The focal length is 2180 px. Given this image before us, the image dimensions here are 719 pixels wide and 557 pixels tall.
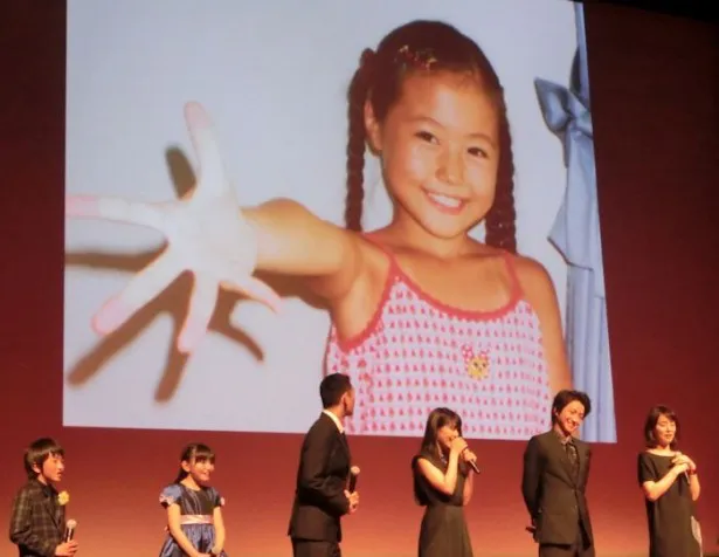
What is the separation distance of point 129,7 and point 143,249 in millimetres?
1135

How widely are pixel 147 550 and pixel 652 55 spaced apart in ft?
15.9

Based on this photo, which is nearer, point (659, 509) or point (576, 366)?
point (659, 509)

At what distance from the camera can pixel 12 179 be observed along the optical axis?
29.1 feet

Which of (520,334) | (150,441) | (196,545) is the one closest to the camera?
(196,545)

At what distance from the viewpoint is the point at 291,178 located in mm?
9693

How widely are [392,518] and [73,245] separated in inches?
79.9

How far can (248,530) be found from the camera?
9222mm

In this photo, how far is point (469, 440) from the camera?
10.2 m

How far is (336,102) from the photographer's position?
10.1 meters

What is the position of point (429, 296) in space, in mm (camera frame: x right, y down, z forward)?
(327, 84, 10135)

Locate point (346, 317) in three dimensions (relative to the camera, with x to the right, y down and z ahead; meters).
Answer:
(-0.06, 0.17, 9.72)

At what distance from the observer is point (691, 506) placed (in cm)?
767

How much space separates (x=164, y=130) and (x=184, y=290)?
70 centimetres

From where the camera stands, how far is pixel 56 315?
8722mm

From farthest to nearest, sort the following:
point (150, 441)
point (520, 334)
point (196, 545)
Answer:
point (520, 334) > point (150, 441) > point (196, 545)

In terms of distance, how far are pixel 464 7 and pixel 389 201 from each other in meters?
1.41

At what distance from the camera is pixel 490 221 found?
10598 mm

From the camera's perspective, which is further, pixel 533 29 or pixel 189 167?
pixel 533 29

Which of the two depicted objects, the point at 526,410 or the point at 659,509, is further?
the point at 526,410

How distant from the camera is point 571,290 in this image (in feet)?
35.9

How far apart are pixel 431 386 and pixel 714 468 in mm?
2410

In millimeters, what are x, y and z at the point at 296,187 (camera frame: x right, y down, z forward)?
(-281, -404, 9700)
